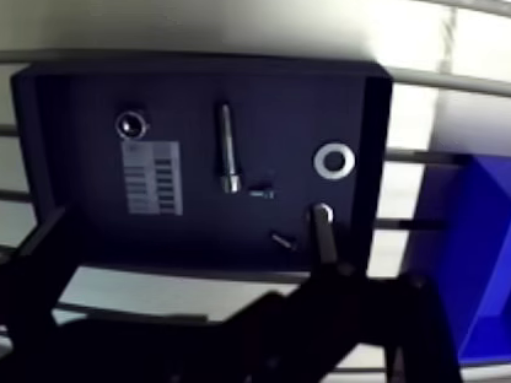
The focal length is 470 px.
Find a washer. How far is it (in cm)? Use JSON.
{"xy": [334, 147], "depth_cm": 27.3}
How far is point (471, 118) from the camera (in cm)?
27.5
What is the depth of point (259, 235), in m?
0.301
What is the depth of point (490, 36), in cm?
25.2
